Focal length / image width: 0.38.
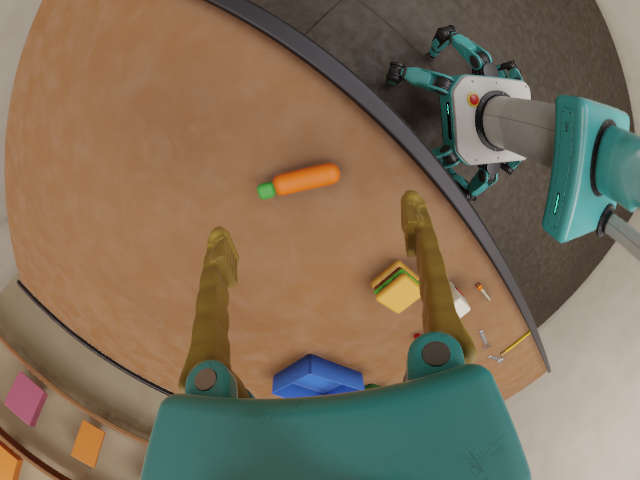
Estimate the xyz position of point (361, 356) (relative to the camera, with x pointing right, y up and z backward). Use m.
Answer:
(0.087, -0.244, -0.469)

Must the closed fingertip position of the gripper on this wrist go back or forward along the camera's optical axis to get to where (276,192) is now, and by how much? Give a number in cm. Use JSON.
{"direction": "forward", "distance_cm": 8.5}

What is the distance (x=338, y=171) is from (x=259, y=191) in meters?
0.09

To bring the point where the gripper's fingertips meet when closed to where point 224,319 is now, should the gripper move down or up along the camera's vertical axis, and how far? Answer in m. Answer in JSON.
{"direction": "down", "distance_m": 0.051}

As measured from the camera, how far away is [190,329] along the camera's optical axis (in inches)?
16.35

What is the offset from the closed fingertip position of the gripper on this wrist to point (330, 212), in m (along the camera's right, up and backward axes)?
(0.016, 0.024, -0.121)

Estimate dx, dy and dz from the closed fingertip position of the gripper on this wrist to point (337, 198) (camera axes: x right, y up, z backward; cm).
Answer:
(2.4, 4.0, -11.2)

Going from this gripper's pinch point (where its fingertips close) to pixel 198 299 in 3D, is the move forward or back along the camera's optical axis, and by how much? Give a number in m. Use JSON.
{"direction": "back", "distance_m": 0.065}

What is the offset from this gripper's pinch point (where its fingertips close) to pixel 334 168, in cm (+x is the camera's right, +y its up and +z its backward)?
(1.9, 6.5, -7.3)

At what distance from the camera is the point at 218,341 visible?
0.10 meters

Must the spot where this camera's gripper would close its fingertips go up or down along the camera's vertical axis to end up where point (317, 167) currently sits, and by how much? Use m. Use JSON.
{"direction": "up", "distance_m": 0.067}

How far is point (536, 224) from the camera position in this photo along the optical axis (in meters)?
1.27

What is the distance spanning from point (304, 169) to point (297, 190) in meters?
0.02

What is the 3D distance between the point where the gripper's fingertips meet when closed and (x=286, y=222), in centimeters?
13.3

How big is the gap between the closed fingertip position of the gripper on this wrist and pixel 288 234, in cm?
14.0

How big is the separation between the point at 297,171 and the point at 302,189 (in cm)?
2.0

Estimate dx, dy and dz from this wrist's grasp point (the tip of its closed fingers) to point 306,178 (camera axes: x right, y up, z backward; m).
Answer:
(-0.011, 0.055, -0.074)

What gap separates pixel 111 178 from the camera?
0.25m

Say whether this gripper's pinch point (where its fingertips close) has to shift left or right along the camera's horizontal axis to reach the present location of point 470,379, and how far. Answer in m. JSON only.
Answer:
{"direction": "right", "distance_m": 0.040}

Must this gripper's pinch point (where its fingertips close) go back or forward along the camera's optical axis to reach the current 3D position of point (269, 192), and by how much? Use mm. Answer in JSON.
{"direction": "forward", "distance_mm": 77}
